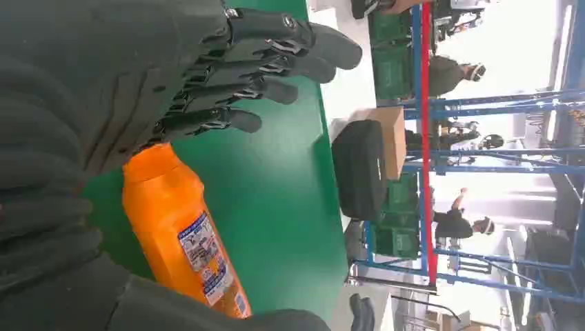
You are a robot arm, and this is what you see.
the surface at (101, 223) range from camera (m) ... 0.272
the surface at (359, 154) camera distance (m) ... 0.822
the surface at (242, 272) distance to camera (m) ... 0.463
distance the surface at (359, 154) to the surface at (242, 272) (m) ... 0.487
